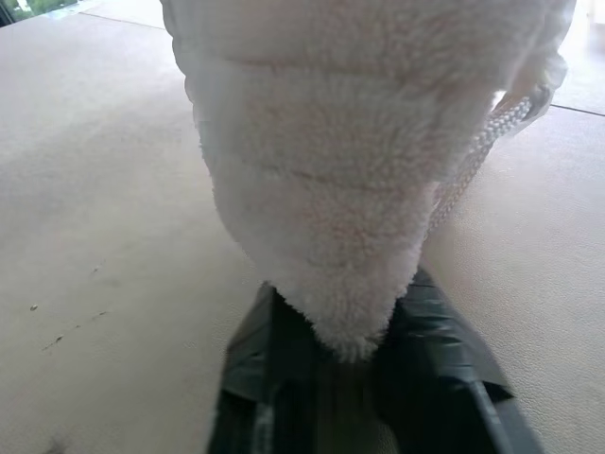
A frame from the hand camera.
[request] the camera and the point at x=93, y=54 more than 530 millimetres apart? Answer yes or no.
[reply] no
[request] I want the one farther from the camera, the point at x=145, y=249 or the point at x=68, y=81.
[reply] point at x=68, y=81
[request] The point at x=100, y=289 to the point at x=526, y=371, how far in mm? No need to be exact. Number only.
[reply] 121
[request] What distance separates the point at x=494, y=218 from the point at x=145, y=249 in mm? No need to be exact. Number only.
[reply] 120
